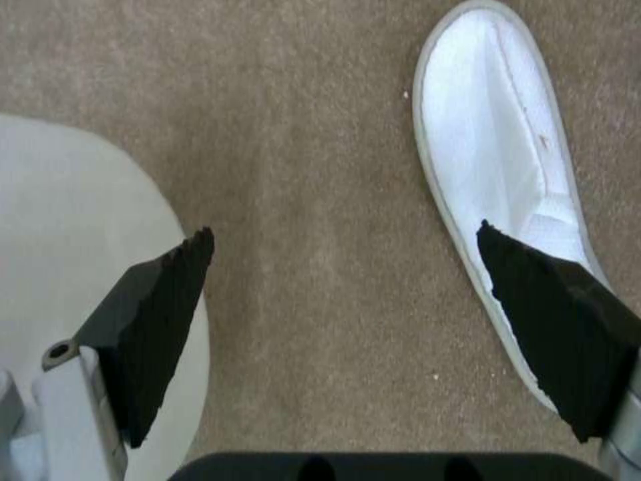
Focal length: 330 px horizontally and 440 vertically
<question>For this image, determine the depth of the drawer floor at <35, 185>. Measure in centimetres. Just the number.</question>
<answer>Drawer floor not visible</answer>
